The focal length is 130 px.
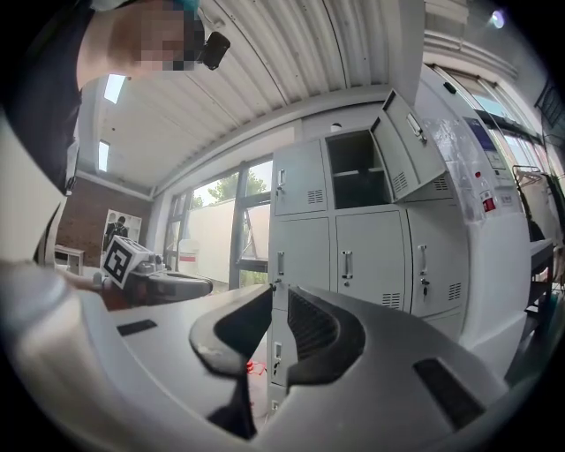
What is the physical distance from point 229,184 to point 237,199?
459mm

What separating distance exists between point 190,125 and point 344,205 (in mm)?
2257

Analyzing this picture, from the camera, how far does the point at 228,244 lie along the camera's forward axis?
182.3 cm

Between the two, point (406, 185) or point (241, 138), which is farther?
point (241, 138)

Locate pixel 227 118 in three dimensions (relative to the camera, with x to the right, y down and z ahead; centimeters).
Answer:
(-75.2, -138.7, 145.4)

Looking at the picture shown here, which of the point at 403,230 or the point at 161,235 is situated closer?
the point at 403,230

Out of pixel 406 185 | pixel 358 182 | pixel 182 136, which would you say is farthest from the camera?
pixel 182 136

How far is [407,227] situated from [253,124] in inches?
74.03

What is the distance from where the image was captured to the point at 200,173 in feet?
7.179

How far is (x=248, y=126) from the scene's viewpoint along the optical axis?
5.008ft

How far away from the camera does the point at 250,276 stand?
1.584m

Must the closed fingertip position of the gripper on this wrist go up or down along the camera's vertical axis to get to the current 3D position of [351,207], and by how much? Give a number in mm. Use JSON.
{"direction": "up", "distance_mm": 118}

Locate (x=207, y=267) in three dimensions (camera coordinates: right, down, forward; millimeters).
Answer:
(-1240, 745, 1938)

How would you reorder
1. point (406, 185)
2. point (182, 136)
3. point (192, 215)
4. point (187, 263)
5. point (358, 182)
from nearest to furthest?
point (406, 185), point (358, 182), point (187, 263), point (182, 136), point (192, 215)

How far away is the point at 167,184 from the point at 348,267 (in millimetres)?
3824

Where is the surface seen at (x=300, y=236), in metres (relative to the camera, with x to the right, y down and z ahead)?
(0.078, 0.064, 0.601)

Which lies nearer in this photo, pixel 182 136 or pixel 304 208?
pixel 304 208

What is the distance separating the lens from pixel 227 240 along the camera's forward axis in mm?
1840

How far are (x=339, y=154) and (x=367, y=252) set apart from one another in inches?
23.05

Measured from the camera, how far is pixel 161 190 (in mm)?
2777

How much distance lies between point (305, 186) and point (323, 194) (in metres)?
0.104

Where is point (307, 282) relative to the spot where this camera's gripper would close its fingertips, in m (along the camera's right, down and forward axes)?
(0.110, 0.208, 0.433)

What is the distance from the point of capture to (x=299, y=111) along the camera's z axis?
4.057 ft

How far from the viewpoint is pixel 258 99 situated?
1.232 meters

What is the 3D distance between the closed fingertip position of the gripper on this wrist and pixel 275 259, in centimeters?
53.7

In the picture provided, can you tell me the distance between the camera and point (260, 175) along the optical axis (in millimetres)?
1840

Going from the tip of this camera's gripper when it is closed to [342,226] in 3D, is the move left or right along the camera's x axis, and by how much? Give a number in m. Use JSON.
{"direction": "right", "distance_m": 0.251}
